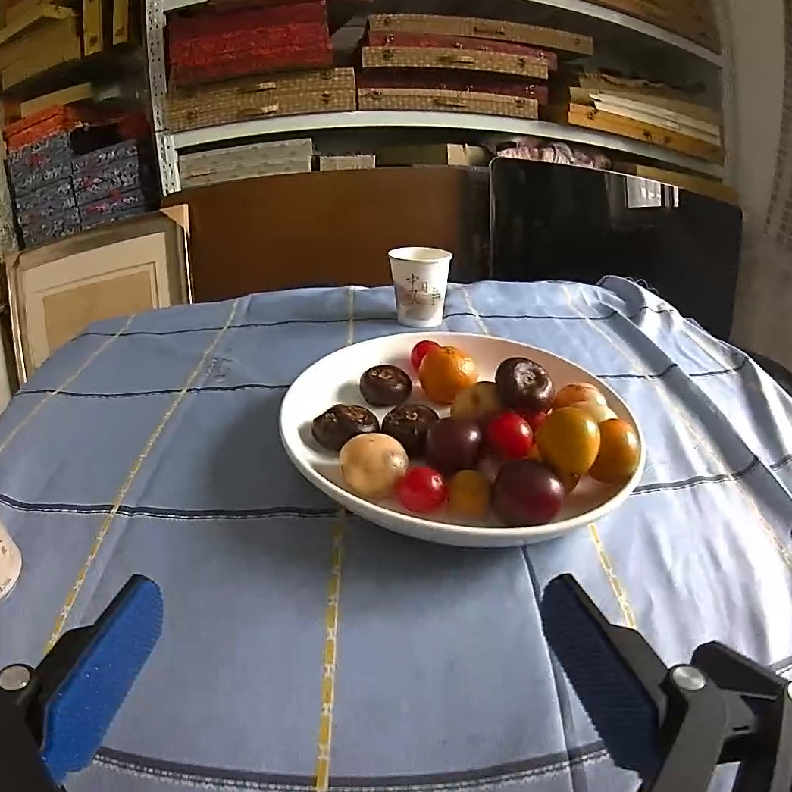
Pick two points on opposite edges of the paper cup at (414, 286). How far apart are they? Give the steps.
Real size ≈ 6.2 cm
Edges: (393, 286), (447, 286)
Apparent size = 447 − 393 = 54 px
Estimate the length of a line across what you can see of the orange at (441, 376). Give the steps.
Real size ≈ 4.5 cm
Edges: (424, 392), (467, 355)
Apparent size = √((467 − 424)² + (392 − 355)²) = 57 px
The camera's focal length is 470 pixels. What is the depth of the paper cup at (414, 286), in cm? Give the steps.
Distance = focal length × real size ÷ apparent size = 470 × 6.2 ÷ 54 = 54.0 cm
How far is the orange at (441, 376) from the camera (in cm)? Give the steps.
Distance = focal length × real size ÷ apparent size = 470 × 4.5 ÷ 57 = 37.1 cm
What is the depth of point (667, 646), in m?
0.19
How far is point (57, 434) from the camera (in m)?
0.38
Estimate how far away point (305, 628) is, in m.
0.22
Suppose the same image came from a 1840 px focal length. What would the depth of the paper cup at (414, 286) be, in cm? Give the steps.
Distance = focal length × real size ÷ apparent size = 1840 × 6.2 ÷ 54 = 211.3 cm
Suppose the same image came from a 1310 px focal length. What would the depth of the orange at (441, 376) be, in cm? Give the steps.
Distance = focal length × real size ÷ apparent size = 1310 × 4.5 ÷ 57 = 103.4 cm
